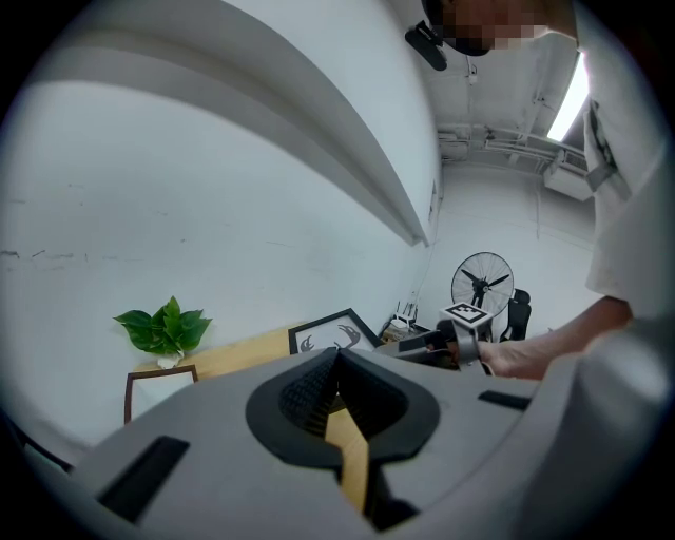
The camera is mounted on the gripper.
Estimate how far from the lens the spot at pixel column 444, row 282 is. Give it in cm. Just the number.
231.5
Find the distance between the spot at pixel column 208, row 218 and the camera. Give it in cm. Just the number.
30.5
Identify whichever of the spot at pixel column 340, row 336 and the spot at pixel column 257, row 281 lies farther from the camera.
spot at pixel column 257, row 281
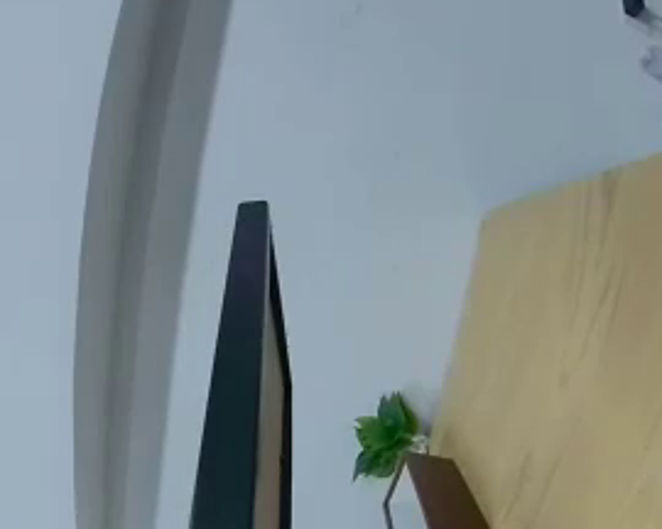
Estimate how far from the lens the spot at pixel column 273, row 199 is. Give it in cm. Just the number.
79.4
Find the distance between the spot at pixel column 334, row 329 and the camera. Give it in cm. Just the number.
79.0
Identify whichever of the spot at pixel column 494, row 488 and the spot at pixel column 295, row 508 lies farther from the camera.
spot at pixel column 295, row 508
